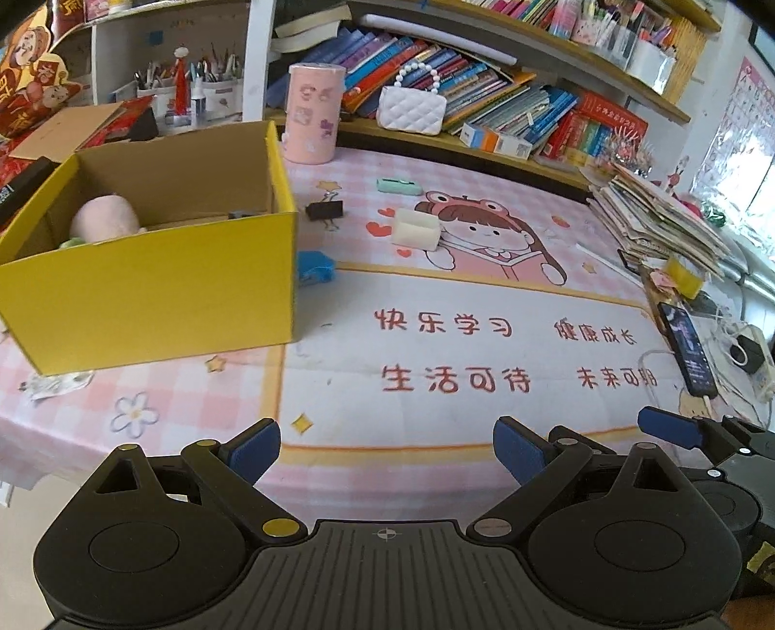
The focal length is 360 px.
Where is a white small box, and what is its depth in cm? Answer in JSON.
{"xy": [417, 235], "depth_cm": 40.6}
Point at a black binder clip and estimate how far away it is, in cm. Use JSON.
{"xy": [325, 211], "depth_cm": 42.0}
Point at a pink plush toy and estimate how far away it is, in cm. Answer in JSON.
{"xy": [104, 218], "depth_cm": 25.1}
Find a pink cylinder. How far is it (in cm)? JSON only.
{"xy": [314, 114], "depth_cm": 47.3}
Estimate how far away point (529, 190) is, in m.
0.668
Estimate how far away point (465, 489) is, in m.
0.237
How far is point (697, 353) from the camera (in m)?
0.392
